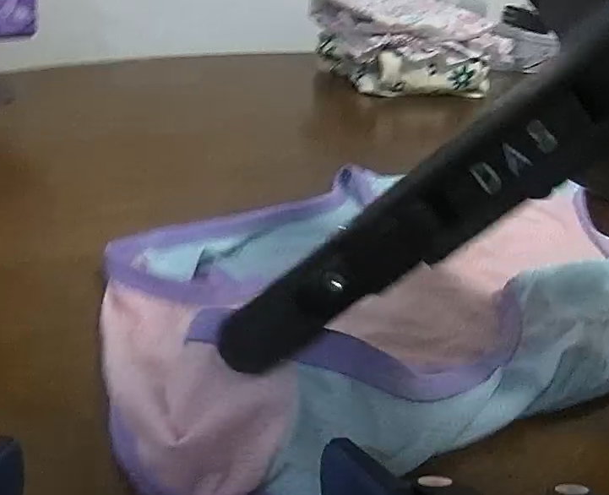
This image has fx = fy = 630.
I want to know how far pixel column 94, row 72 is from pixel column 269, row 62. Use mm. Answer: Straight line: 212 mm.
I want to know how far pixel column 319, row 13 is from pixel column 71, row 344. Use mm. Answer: Straight line: 545 mm.
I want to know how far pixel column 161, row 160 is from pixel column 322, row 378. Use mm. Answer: Straight line: 282 mm.
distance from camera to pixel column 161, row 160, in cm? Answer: Its depth is about 43.6 cm.
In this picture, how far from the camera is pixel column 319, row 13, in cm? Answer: 68.6 cm from the camera.
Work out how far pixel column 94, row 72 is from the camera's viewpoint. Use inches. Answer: Somewhere near 25.3 in.
